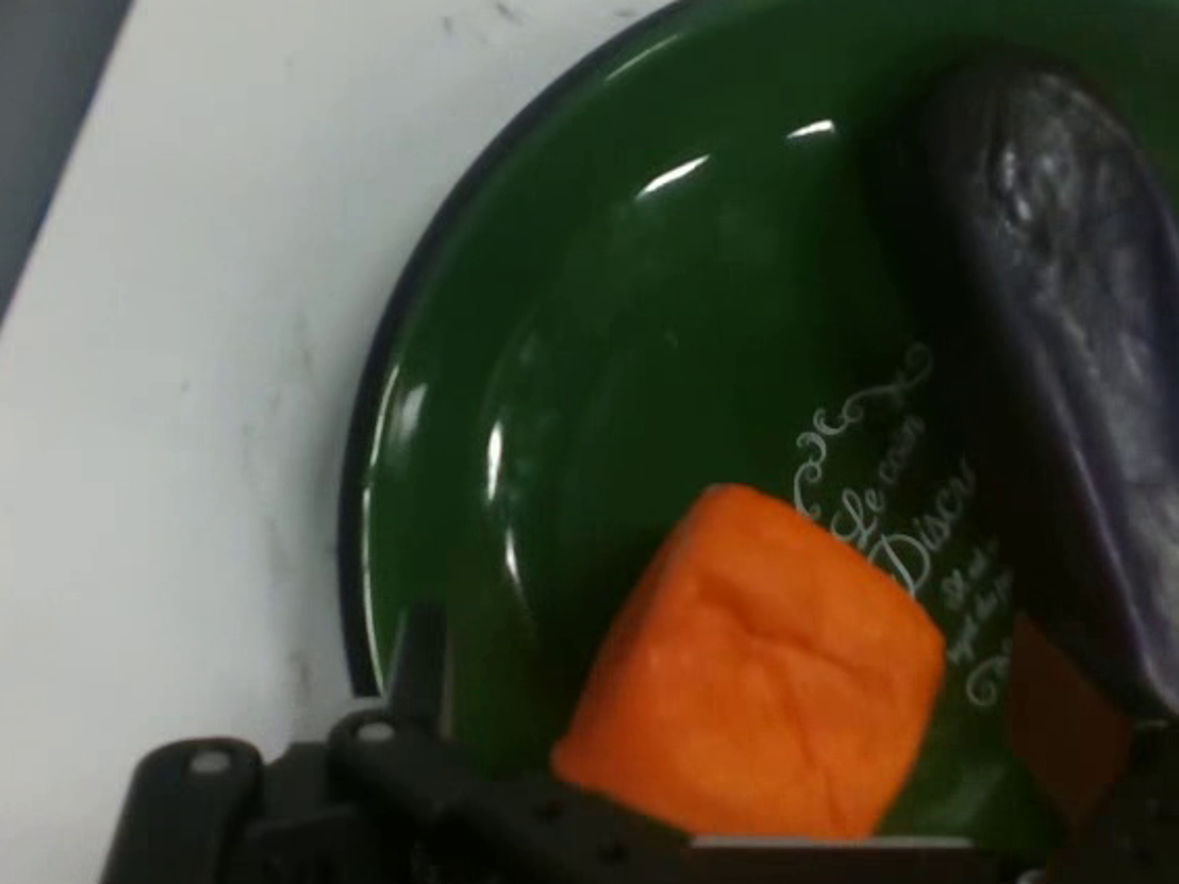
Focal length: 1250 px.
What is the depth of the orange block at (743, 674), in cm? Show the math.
True span: about 5.4 cm
Endpoints: (619, 616), (916, 755)
Apparent span = sqrt((916 - 619)^2 + (755 - 616)^2) = 328 px
Depth = focal length * true span / apparent span = 1250 * 5.4 / 328 = 20.6 cm
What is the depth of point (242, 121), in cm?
26.4
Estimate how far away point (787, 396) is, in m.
0.254
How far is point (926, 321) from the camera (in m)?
0.245
